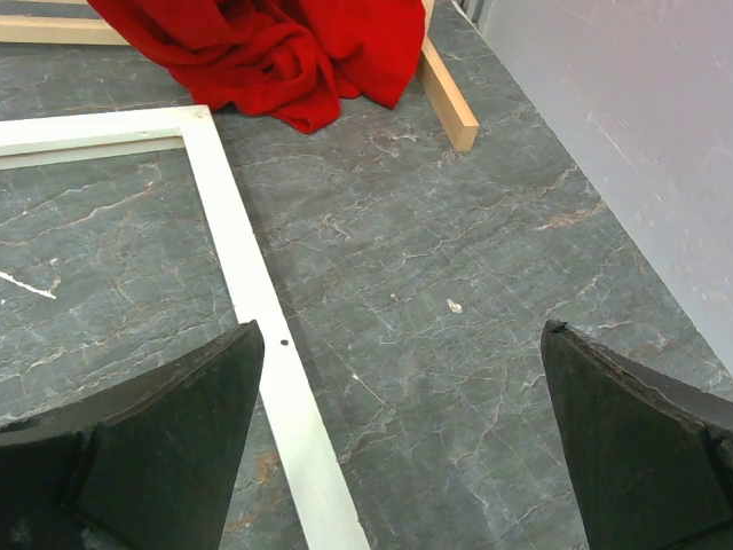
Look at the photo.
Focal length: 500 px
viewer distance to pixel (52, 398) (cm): 22.0
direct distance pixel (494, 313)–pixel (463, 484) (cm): 9.8
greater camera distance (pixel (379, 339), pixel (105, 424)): pixel (379, 339)
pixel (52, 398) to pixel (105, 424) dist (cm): 17.3
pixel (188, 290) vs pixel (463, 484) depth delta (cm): 4.5
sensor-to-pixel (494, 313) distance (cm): 27.6
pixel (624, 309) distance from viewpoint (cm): 28.9
